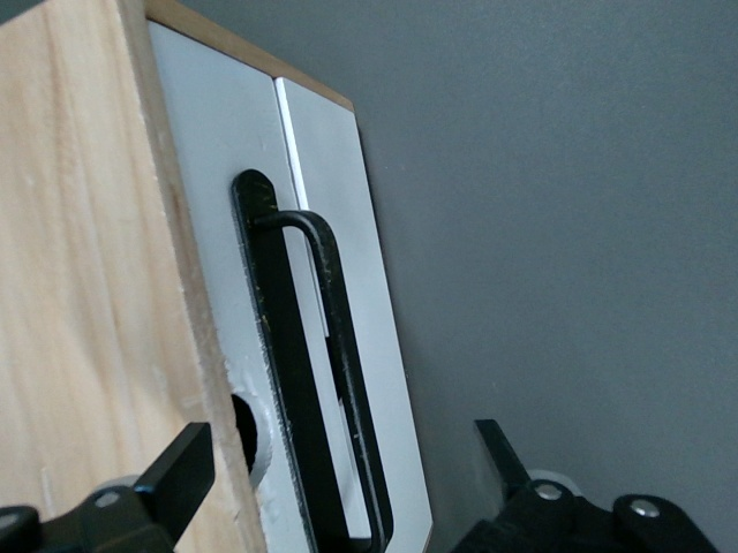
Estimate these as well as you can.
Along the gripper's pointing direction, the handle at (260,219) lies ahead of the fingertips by 0.04 m.
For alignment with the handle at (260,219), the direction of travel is left.
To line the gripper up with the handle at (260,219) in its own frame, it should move 0.04 m to the left and 0.09 m up.
